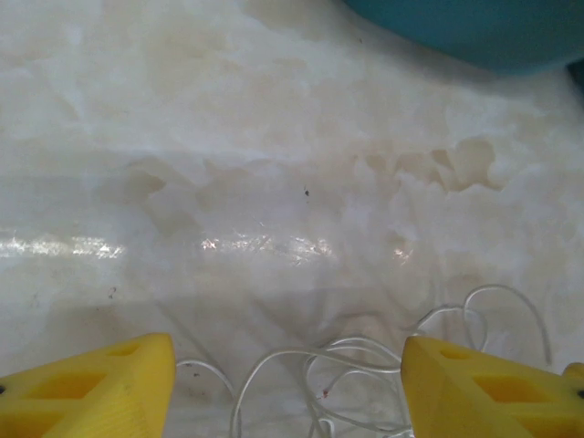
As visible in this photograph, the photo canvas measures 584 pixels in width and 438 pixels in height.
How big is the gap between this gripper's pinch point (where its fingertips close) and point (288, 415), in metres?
0.066

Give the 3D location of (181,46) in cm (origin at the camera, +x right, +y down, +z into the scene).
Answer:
(-3.9, -6.6, 13.4)

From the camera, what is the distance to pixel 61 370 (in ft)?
0.233

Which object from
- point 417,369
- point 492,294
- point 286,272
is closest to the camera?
point 417,369

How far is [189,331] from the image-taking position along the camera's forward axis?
13.2 cm

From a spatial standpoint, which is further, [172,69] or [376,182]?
[376,182]

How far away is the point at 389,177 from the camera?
162 millimetres

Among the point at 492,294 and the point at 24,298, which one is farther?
the point at 492,294

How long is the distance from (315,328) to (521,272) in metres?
0.119

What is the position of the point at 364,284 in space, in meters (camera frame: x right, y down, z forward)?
(0.034, 0.027, 0.156)

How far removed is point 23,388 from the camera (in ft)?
0.210

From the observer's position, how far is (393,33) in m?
0.165

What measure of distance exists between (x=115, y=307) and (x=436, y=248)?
0.139 metres

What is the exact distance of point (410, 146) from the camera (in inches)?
6.53

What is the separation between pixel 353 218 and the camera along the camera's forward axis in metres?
0.155

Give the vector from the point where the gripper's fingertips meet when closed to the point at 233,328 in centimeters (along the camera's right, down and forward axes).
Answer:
(-2.1, 0.7, 4.4)

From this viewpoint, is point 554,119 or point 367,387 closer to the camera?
point 367,387

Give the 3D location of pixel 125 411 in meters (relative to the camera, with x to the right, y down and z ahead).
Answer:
(-0.031, 0.036, 0.068)

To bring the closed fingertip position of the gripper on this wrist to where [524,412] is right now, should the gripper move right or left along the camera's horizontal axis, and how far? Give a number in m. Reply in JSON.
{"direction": "right", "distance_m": 0.038}

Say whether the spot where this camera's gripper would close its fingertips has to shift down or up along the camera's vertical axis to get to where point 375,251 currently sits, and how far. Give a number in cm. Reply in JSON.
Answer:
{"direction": "up", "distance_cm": 2.1}

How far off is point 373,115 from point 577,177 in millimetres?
135

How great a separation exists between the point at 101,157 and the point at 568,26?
0.551 feet

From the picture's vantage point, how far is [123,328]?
0.125 m

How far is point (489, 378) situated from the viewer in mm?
71

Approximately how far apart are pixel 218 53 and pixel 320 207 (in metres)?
0.073

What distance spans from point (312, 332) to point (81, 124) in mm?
116

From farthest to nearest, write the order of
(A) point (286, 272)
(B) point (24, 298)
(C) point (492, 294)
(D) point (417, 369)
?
(C) point (492, 294) → (A) point (286, 272) → (B) point (24, 298) → (D) point (417, 369)
